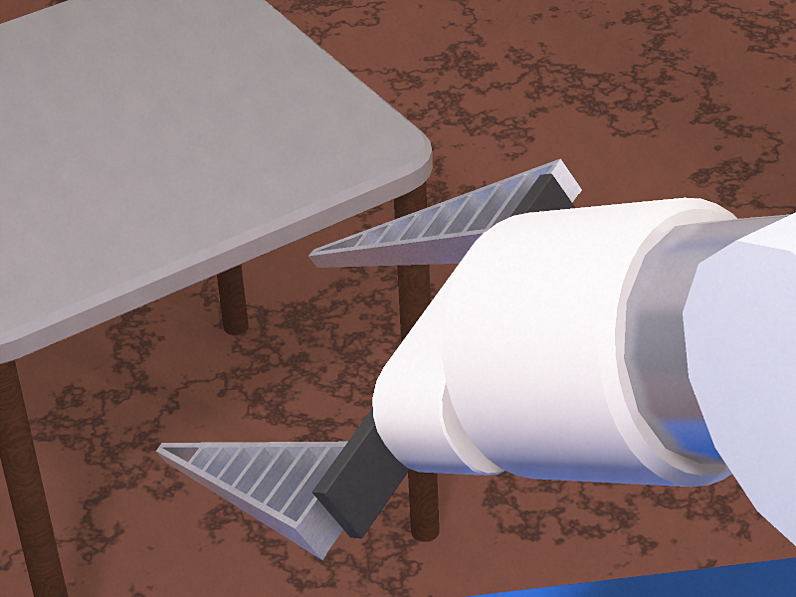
Query: Could you check which is nearer to the camera, the point at (332, 503) or the point at (658, 510)?
[A] the point at (658, 510)
[B] the point at (332, 503)
Result: [B]
Query: What distance is the point at (558, 289) from the camera at?
[A] 0.48 m
[B] 0.97 m
Result: [A]
Query: Tell me the distance between the camera and the point at (224, 389).
[A] 2.07 m
[B] 1.21 m
[C] 0.71 m
Result: [A]
Query: Range to the point at (188, 517)?
[A] 5.91 m
[B] 3.37 m
[C] 1.10 m
[D] 1.92 m
Result: [D]
Query: Tell which is farther away: the point at (496, 189) or the point at (429, 481).
[A] the point at (496, 189)
[B] the point at (429, 481)
Result: [B]
